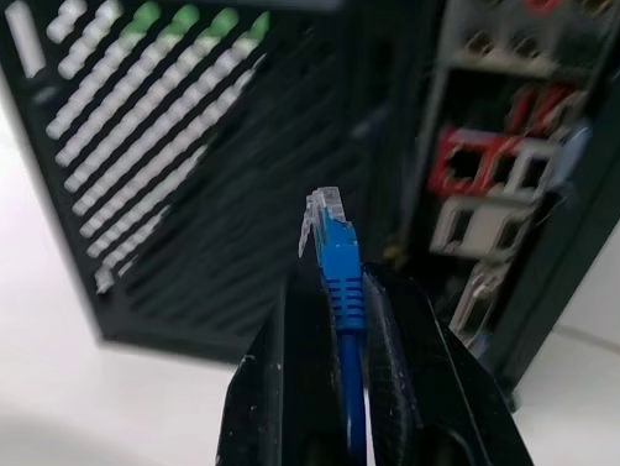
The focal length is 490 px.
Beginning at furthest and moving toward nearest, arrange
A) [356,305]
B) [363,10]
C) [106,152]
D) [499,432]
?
[106,152] → [363,10] → [356,305] → [499,432]

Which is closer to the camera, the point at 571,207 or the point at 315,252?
the point at 315,252

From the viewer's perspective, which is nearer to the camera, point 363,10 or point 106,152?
point 363,10

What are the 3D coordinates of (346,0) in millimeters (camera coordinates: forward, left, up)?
(122, -9, 58)

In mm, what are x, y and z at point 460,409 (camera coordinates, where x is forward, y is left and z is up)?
(61, -19, -22)

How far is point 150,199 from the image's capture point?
17.1 cm

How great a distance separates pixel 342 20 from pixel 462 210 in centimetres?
7.3

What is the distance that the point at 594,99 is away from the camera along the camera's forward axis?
0.436 feet

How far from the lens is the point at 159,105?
14.8cm

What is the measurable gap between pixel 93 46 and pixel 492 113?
0.381ft

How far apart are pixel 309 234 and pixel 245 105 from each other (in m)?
0.053

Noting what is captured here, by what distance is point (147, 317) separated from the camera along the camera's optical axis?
216mm

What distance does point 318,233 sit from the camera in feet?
0.341

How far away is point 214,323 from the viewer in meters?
0.213

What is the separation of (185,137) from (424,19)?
0.258 ft

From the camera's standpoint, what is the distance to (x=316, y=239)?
10.3 cm

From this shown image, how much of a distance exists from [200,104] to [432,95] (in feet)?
0.223

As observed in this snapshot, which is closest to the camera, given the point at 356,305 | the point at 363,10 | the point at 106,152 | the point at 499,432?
the point at 499,432

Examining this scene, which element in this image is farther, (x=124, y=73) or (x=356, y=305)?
(x=124, y=73)

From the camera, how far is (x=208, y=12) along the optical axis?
0.129 metres

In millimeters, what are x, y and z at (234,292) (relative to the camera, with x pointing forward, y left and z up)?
(197, 31, -24)

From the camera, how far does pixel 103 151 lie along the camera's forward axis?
0.160m
